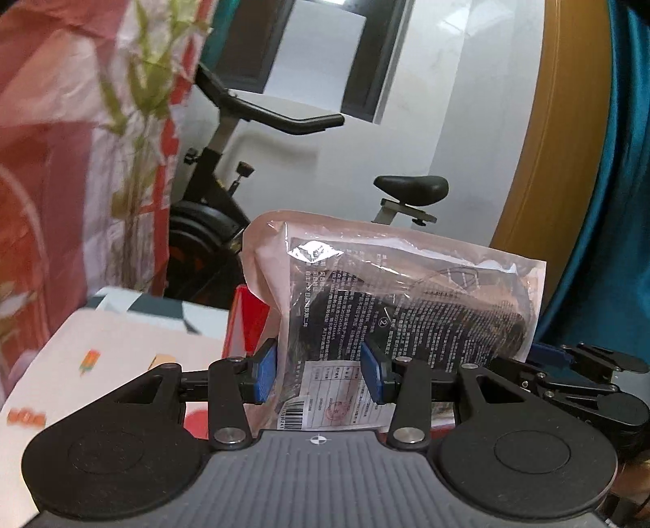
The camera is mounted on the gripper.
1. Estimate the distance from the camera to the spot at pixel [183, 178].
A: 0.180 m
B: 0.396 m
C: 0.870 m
C
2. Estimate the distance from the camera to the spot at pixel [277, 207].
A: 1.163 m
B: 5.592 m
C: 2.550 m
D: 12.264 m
A
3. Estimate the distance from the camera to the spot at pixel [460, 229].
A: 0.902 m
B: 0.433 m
A
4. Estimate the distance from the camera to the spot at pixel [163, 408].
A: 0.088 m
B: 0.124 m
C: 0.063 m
C
